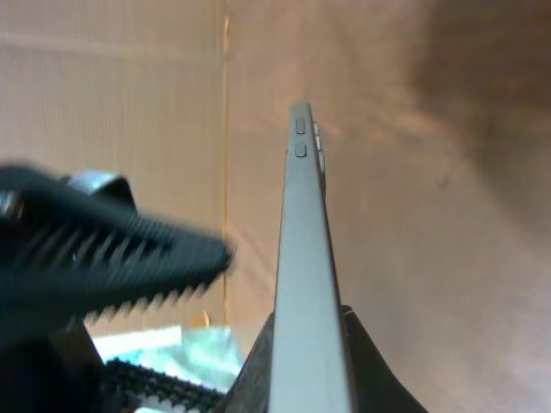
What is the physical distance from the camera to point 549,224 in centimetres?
15.7

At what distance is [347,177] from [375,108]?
0.223ft

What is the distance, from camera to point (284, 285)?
8.1 centimetres

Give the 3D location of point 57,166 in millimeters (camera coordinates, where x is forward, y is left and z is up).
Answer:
(714, 401, 73)

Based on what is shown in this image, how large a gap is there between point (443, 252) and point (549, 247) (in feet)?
0.21

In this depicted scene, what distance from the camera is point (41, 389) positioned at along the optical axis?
5.78 inches

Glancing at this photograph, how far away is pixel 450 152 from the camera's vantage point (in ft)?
0.69

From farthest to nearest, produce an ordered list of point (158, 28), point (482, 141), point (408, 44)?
point (158, 28), point (408, 44), point (482, 141)

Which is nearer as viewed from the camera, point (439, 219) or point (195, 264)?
point (195, 264)

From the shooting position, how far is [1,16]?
24.91 inches

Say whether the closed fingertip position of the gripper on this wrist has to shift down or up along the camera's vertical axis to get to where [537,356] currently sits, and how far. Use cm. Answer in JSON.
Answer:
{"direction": "down", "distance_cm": 3.5}

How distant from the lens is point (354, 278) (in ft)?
1.04

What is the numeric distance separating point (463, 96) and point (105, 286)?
198 millimetres

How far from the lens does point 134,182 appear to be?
75.7 cm

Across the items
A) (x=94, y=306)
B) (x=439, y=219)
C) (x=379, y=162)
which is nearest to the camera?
(x=94, y=306)

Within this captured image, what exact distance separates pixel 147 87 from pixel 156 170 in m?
0.16

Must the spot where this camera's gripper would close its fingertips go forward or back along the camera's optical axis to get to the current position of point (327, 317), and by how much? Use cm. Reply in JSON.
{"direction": "back", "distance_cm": 2.4}

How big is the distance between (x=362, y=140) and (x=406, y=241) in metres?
0.10

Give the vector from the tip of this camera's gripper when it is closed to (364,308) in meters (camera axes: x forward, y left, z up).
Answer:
(0.209, -0.067, -0.050)

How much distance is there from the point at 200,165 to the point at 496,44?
0.66 meters

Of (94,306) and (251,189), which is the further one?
(251,189)

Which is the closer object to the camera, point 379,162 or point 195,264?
point 195,264

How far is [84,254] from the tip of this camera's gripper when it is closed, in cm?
6.8

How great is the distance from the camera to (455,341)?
21.1 cm

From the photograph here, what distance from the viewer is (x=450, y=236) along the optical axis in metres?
0.21

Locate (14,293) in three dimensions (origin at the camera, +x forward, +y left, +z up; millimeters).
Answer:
(83, 56, -19)

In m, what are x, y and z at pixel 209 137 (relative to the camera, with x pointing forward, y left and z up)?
(0.773, 0.133, 0.142)
